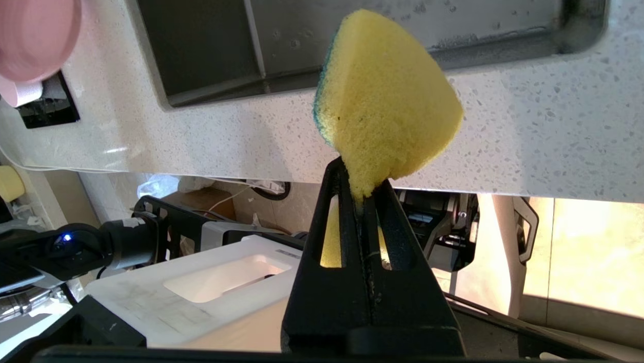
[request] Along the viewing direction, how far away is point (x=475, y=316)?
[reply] 333 mm.
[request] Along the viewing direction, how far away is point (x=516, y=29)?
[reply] 396 mm.
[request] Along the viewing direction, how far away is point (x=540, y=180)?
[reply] 248 mm.
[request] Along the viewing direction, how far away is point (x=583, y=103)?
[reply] 218 mm.
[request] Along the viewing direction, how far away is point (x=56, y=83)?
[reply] 629 mm.
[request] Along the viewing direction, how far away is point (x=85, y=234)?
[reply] 524 mm.
